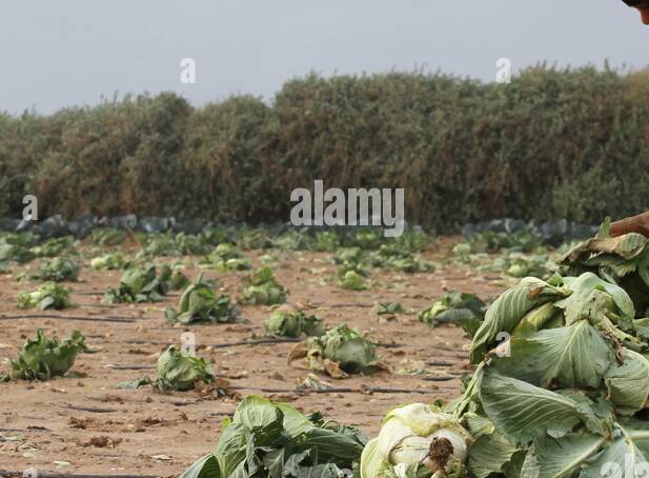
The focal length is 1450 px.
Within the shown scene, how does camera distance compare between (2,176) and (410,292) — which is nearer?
(410,292)

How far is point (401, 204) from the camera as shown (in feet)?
84.9

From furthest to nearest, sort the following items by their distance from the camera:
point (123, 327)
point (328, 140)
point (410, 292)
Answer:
point (328, 140) > point (410, 292) > point (123, 327)

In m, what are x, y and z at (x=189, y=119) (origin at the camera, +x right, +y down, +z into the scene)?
(-2.70, -2.39, 29.10)

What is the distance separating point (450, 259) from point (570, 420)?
656 inches

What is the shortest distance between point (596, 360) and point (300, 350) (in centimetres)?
562

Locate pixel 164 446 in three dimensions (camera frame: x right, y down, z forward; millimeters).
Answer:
(-805, 1047, 7289)

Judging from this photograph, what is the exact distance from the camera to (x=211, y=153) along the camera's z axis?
91.0 feet

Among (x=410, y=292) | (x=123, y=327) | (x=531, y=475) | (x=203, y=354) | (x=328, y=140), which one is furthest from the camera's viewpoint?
(x=328, y=140)

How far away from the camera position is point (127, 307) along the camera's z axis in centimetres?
1444

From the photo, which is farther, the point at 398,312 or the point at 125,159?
the point at 125,159

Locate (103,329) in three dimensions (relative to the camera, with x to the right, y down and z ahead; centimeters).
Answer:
(-197, 80, 1296)

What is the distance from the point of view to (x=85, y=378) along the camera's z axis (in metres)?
9.79

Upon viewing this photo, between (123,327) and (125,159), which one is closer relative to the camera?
(123,327)

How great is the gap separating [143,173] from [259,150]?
2394 mm

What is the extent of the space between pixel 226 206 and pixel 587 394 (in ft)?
76.8

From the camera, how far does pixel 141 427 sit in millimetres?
7832

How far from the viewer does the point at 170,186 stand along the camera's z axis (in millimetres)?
28300

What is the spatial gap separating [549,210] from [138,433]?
61.3 feet

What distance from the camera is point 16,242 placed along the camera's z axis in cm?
2332

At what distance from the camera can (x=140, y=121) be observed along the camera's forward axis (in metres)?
29.1

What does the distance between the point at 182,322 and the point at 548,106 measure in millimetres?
14491

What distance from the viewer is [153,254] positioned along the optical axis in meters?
22.5
